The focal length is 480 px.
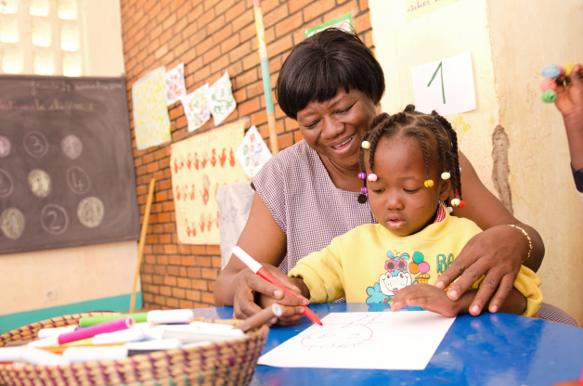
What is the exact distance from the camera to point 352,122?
1.50 meters

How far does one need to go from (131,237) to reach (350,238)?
3952 millimetres

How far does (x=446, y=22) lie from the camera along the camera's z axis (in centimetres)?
191

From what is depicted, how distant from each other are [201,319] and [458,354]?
0.36 metres

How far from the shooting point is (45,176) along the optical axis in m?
4.40

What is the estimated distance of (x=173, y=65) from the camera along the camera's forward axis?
413 cm

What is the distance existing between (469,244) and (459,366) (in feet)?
1.31

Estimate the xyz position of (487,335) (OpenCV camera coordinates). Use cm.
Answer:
(30, 22, 74)

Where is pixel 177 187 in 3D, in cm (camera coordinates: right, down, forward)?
(-98, -4, 416)

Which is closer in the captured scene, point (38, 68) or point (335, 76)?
point (335, 76)

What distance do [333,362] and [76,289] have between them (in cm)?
458

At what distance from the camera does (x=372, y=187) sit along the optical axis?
124cm

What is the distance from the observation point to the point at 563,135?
6.48 ft

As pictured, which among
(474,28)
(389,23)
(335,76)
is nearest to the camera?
(335,76)

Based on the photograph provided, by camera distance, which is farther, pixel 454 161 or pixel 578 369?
pixel 454 161

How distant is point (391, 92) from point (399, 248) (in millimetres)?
1194

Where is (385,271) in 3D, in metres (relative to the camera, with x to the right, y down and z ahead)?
(0.23, 0.19, 1.17)

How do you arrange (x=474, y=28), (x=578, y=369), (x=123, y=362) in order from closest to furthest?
(x=123, y=362)
(x=578, y=369)
(x=474, y=28)

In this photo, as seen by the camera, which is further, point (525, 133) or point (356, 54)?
point (525, 133)

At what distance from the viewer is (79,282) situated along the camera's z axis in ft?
15.3

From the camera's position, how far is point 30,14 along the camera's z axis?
4.59m

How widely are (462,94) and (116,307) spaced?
4.12m

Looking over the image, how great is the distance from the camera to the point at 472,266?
92 centimetres
